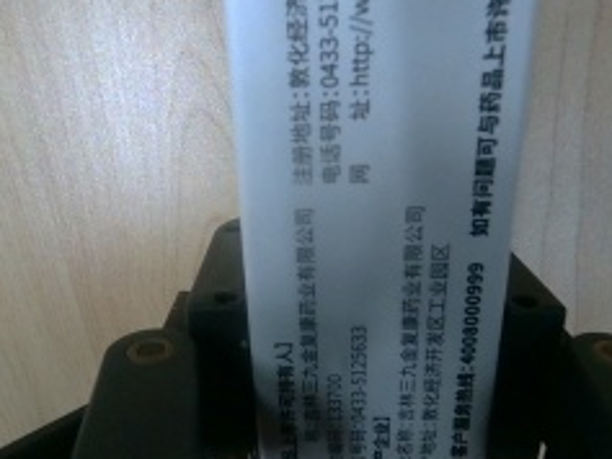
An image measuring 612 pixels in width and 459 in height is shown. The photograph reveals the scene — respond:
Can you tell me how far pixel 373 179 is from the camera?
0.06m

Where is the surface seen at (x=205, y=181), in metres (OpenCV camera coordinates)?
(-0.027, -0.013, 0.153)

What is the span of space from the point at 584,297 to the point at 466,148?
12.9 centimetres

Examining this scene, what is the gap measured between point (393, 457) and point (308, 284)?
0.03 meters

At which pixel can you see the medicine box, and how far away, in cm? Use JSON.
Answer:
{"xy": [380, 186], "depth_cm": 6.3}

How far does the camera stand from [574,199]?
156 millimetres

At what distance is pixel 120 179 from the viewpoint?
15.2 cm

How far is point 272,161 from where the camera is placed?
0.204ft

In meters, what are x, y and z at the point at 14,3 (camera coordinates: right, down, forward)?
(-0.071, -0.055, 0.135)

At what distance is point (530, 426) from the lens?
0.08 metres

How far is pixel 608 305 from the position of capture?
0.554 ft

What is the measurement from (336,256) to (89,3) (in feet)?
0.35

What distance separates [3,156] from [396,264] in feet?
0.41

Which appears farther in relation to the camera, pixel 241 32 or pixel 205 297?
pixel 205 297

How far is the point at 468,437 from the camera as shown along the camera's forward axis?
7.7cm

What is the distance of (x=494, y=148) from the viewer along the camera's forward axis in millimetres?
61

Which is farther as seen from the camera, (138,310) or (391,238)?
(138,310)
